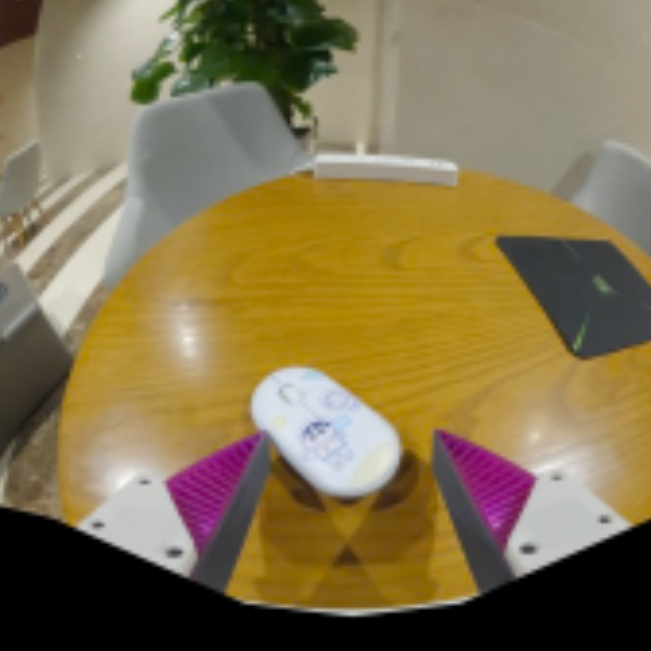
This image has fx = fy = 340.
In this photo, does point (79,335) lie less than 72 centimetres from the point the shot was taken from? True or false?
False.
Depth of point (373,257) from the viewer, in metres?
Looks like 0.345 metres.
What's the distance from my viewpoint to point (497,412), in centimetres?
Depth: 21.1 centimetres.
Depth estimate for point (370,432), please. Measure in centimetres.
I'd say 17.1 centimetres.
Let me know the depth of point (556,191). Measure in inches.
The depth is 35.8 inches.
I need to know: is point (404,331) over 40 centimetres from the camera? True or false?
False.
